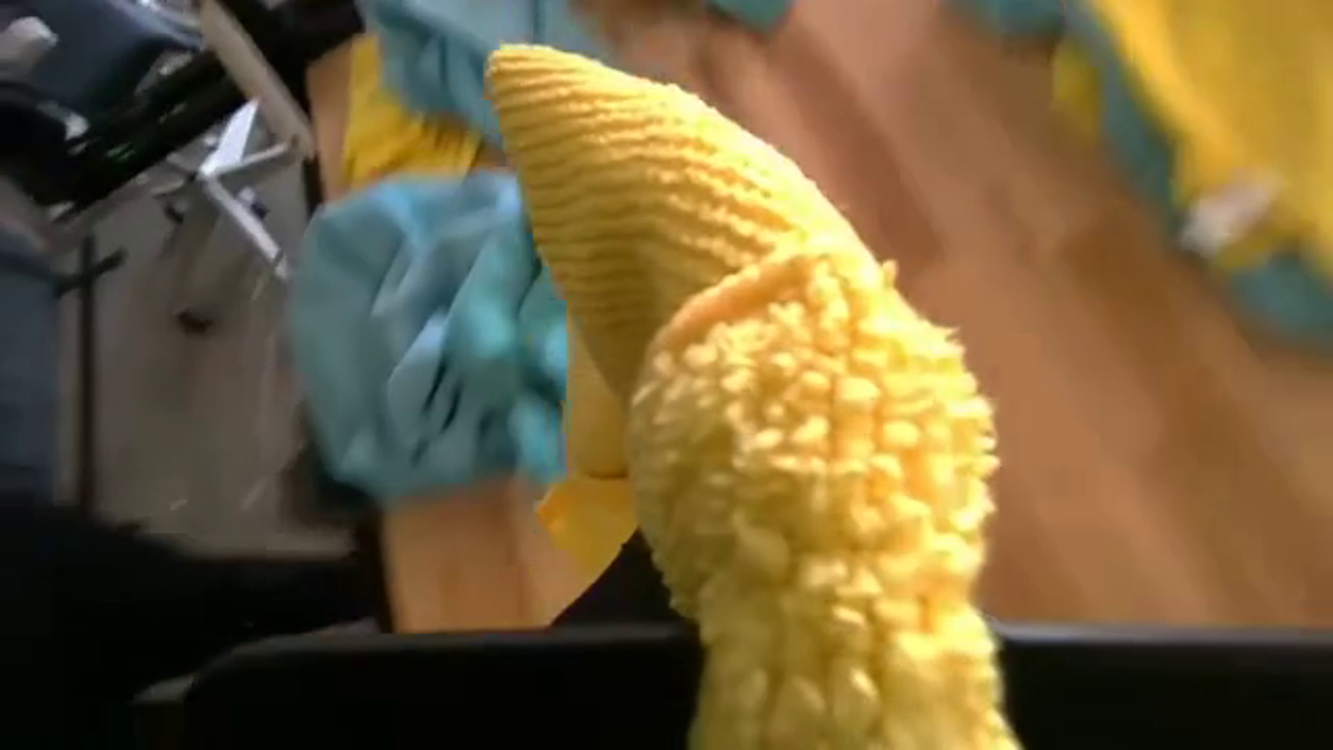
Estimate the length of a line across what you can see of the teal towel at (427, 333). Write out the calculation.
Physical span ≈ 18.2 cm
Edges: (411, 180), (444, 487)
Span in the image = √((444 − 411)² + (487 − 180)²) = 309 px
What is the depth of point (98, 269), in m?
2.115
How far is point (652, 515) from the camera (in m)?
0.073
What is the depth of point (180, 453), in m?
1.744
